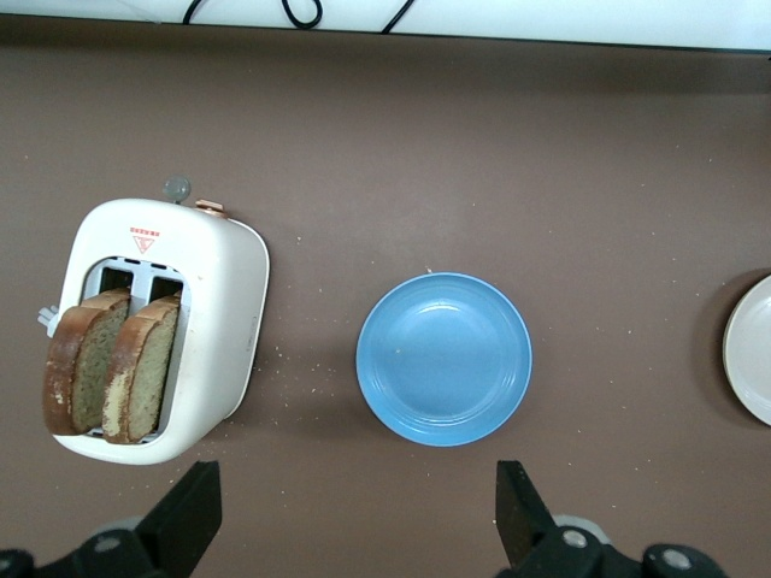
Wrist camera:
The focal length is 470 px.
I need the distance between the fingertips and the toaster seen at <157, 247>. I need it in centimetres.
29.3 cm
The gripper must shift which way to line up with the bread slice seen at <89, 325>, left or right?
left
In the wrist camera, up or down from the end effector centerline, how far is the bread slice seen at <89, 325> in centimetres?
up 2.5 cm
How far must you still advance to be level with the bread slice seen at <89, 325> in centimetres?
16.7 cm
